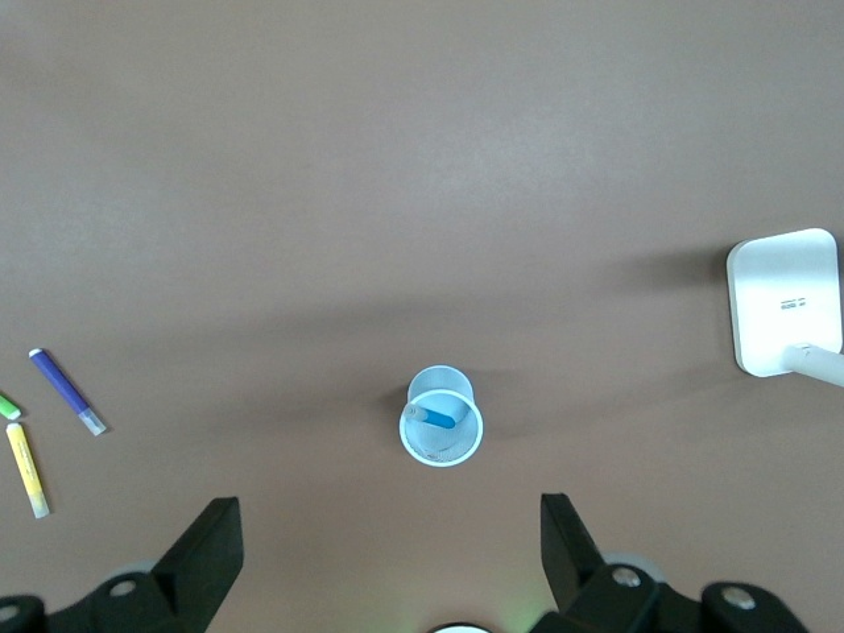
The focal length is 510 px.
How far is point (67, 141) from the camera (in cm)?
59.7
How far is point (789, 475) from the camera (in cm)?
65.4
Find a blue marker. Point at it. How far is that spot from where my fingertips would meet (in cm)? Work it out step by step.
Where the fingertips would meet: pixel (391, 504), depth ≈ 16.4 cm
Blue marker: pixel (40, 356), depth ≈ 63.7 cm
Ahead = object depth - fingertip depth = 63.7 - 16.4 = 47.3 cm
Right of the fingertips ≈ -47.4 cm
Down from the fingertips ≈ -1.2 cm
Total distance = sqrt(ahead^2 + right^2 + down^2) = sqrt(47.3^2 + (-47.4)^2 + (-1.2)^2) = 67.0 cm
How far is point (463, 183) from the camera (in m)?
0.60
